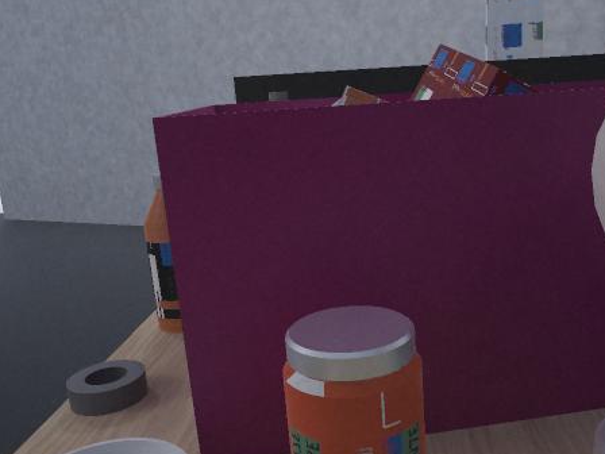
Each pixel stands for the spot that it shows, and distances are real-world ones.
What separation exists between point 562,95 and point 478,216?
0.293 feet

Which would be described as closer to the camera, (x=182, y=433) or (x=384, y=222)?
(x=384, y=222)

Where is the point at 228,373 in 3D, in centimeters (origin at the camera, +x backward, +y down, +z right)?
(-38.4, 9.1, -4.5)

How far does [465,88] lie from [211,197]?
285 mm

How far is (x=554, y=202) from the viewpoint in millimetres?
374

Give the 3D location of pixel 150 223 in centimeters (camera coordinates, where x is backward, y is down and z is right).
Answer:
(-61.6, -0.3, -14.7)

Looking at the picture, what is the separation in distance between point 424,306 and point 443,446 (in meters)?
0.093

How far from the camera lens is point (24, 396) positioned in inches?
78.52

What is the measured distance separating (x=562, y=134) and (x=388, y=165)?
11.1 centimetres

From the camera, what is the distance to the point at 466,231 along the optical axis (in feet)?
1.228

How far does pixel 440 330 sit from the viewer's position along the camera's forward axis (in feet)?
1.270

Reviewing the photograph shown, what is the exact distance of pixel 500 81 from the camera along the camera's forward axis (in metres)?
0.495

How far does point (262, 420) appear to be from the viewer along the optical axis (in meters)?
0.392

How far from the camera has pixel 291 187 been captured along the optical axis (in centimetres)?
36.2

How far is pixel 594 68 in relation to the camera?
3.674 ft
